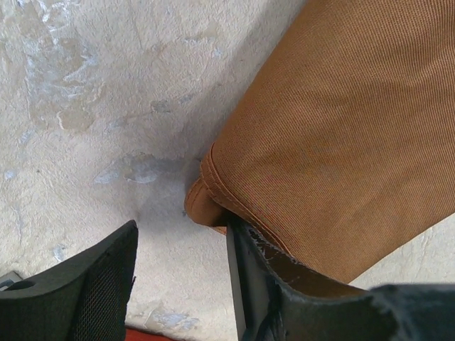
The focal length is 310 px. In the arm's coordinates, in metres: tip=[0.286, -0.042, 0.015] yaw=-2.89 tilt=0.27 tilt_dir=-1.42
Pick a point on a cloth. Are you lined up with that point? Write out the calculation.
Cloth: at (354, 153)
Where the gripper would land: (187, 216)
Error right in the image ≈ 0.063 m
Error up in the image ≈ 0.047 m
Image right, in the arm's axes = (cos(yaw), sin(yaw)) = (cos(-2.89), sin(-2.89)) = (-0.969, -0.249)
Image up, in the arm's axes = (-sin(yaw), cos(yaw)) = (0.249, -0.969)
Move = error right × image right + error up × image up = 0.063 × (-0.969, -0.249) + 0.047 × (0.249, -0.969) = (-0.049, -0.061) m
New position = tip + move = (0.286, -0.042) + (-0.049, -0.061) = (0.237, -0.103) m
Distance to move = √((-0.049)² + (-0.061)²) = 0.078 m
Lined up (within 0.02 m)? 0.078 ≥ 0.02, so no
